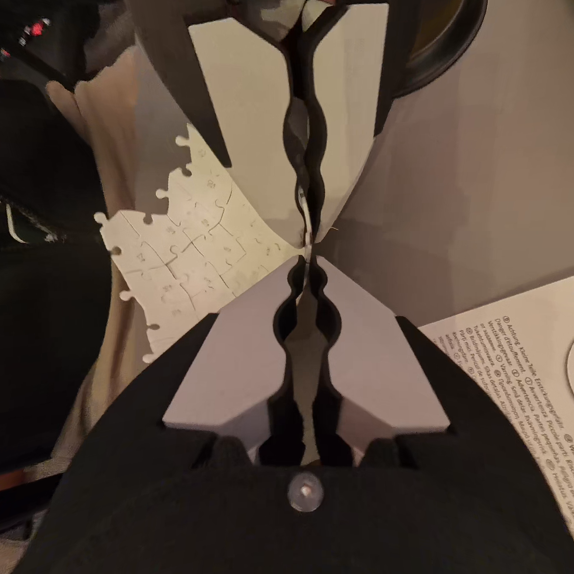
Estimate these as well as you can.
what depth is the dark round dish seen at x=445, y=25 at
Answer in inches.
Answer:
Approximately 6.0 inches
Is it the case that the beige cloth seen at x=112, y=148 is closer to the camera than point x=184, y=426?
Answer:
No
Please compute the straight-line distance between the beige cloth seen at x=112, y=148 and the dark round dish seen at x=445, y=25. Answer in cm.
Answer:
Approximately 33.2 centimetres
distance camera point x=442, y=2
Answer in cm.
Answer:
Approximately 15.4 centimetres
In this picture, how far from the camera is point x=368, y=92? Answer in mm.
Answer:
Approximately 108 millimetres
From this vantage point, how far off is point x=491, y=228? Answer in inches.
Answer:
Approximately 5.3 inches
